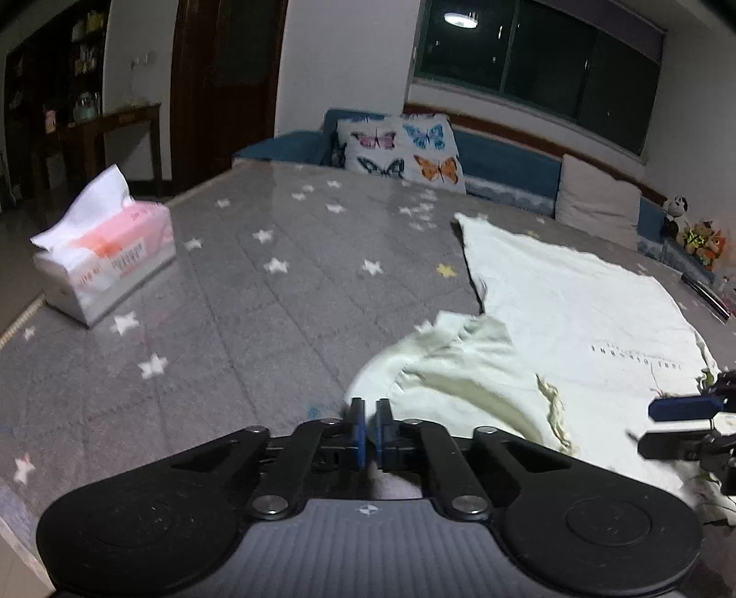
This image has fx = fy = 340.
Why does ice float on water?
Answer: Ice floats because it is less dense than liquid water.
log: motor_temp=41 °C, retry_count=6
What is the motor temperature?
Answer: 41 °C
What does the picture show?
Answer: A black gripper faces a grey star-patterned table with a white shirt and a pack of tissues on it.
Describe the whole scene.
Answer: A black gripper is in front of a large table with a grey, star-patterned surface, where a white garment and a pink and white tissue pack lie. Behind the table is a blue sofa with a butterfly cushion, a plain pale cushion and some soft toys. A dark window, a brown door and a wooden table are in the background.
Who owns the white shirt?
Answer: I can't tell from the photo who owns it.
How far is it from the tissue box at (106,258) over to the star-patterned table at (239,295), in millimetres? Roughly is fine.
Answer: About 123 mm, straight-line.
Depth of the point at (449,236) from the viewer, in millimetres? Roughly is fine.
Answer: 422 mm or so.
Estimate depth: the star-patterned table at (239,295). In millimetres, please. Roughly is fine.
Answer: Roughly 270 mm.
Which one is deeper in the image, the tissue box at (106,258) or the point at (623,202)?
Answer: The point at (623,202) is the farther one.
